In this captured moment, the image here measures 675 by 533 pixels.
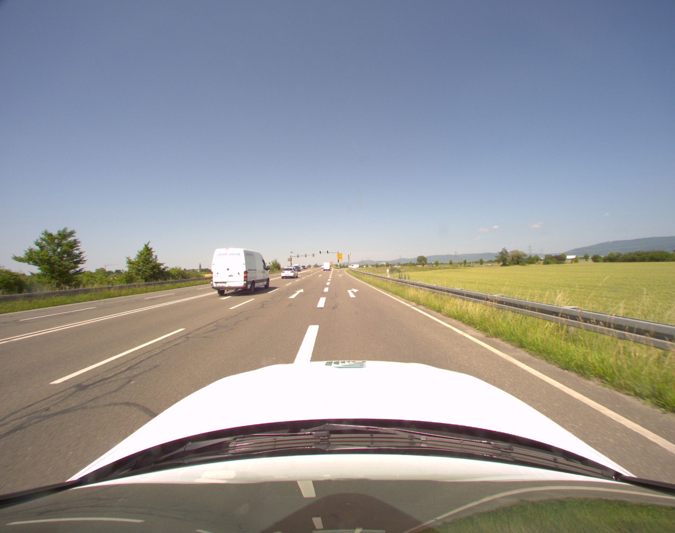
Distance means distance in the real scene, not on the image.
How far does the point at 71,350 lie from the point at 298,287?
14137 mm

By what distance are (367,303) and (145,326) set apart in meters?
7.31

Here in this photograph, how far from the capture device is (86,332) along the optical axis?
6272 mm

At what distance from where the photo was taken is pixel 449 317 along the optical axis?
7300mm

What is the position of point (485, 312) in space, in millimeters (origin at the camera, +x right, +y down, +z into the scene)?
(3516, 1162, 6223)

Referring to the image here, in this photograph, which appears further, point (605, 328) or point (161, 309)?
point (161, 309)

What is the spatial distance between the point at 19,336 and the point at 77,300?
11.8 metres

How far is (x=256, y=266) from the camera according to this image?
15673mm

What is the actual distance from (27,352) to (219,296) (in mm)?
9387

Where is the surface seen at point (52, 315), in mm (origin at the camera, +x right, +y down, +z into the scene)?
(-11326, 1927, 9869)

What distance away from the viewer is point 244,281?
1341 cm

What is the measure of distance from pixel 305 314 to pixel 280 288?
34.5 feet

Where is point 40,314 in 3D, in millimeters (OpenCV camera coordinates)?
(-12342, 2010, 10329)

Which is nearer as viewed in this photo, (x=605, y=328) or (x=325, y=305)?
(x=605, y=328)

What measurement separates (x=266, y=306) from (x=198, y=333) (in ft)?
13.7

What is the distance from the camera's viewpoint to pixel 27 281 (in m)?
17.2

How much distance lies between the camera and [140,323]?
719cm

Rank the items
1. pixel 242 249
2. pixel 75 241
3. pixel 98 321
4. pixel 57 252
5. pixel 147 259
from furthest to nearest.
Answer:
1. pixel 147 259
2. pixel 75 241
3. pixel 57 252
4. pixel 242 249
5. pixel 98 321

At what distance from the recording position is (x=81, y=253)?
20419 millimetres

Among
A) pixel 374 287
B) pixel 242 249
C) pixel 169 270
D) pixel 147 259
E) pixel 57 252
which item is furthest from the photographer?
pixel 169 270

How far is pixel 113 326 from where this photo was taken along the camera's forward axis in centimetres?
699

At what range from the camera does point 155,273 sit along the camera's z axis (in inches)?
1159

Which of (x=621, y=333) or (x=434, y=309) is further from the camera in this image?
(x=434, y=309)
